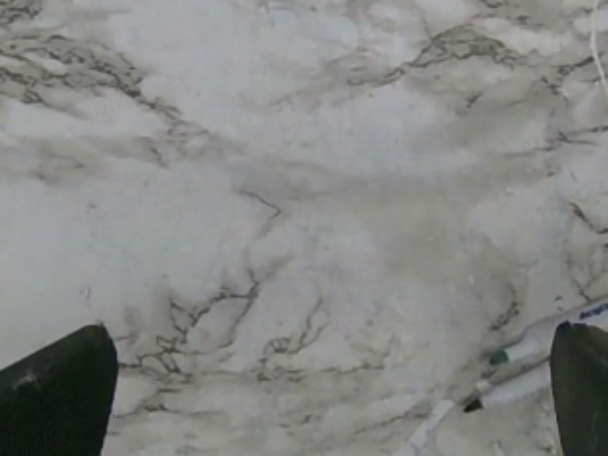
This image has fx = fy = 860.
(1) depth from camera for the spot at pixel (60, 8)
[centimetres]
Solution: 27.3cm.
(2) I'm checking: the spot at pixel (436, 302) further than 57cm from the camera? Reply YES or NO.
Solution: NO.
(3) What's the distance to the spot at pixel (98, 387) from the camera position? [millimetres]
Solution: 142mm.
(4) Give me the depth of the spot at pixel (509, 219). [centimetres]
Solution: 32.3cm.
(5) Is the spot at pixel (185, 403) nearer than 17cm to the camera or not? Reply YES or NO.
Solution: NO.
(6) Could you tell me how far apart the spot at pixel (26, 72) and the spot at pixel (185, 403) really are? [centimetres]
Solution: 11.9cm.
